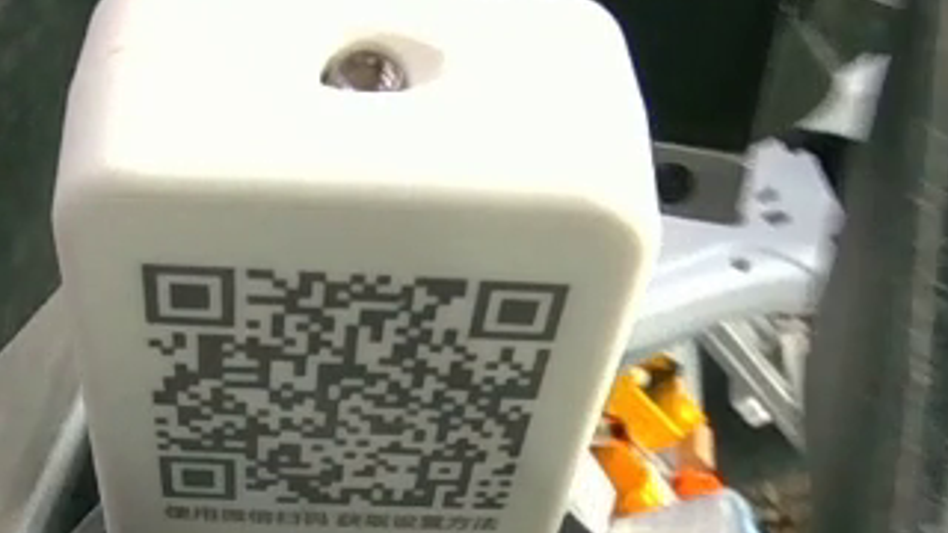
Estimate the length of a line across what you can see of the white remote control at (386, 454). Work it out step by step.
True size ≈ 3.4 cm
Endpoints: (89, 439), (577, 465)
Size in pixels = √((577 - 89)² + (465 - 439)²) = 489 px
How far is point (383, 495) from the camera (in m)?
0.092
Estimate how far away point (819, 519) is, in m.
0.117
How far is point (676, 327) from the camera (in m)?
0.495
